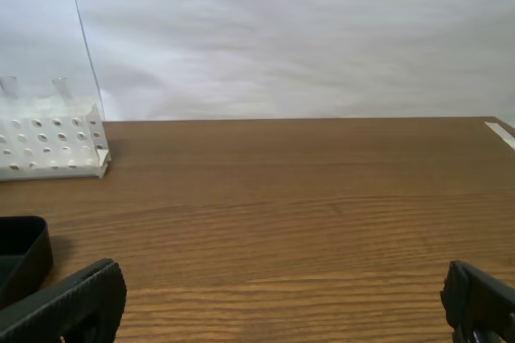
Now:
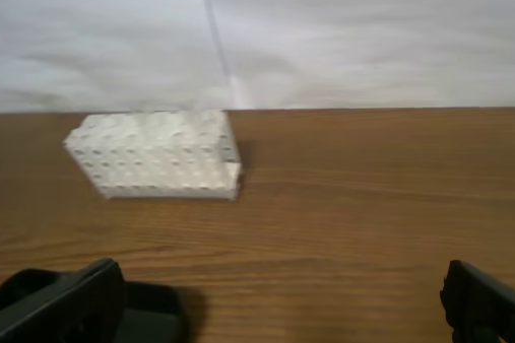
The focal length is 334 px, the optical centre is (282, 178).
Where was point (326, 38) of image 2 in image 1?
[185, 58]
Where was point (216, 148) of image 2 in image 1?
[87, 122]
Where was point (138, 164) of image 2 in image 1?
[0, 141]
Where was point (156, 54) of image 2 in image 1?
[25, 64]
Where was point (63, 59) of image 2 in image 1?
out of view
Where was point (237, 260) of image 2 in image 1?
[104, 214]
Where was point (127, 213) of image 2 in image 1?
out of view
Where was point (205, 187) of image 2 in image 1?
[73, 165]
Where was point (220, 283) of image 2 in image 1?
[87, 230]
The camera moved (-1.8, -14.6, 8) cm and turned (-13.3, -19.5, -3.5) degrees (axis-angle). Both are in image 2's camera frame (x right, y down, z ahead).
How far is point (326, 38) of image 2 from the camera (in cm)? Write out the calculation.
In image 1: (185, 58)
Lens distortion: small
With the camera's turn undone = (185, 58) rotated by (13.3, 19.5, 3.5) degrees = (308, -36)
Parallax in y = -36 − 38 = -74 px
Pixels from centre = -36 − 178 = -214 px
Depth = (focal length × move down − pixels from centre × move ahead) / parallax = (334 × (-14.6) − (-214) × 8) / (-74) = (-4876.4 − (-1712)) / (-74) = -3164.4 / (-74) = 42.8 cm
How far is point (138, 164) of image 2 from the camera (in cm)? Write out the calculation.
In image 1: (0, 141)
Lens distortion: small
With the camera's turn undone = (0, 141) rotated by (13.3, 19.5, 3.5) degrees = (151, 61)
Parallax in y = 61 − 164 = -103 px
Pixels from centre = 61 − 178 = -117 px
Depth = (focal length × move down − pixels from centre × move ahead) / parallax = (334 × (-14.6) − (-117) × 8) / (-103) = (-4876.4 − (-936)) / (-103) = -3940.4 / (-103) = 38.3 cm
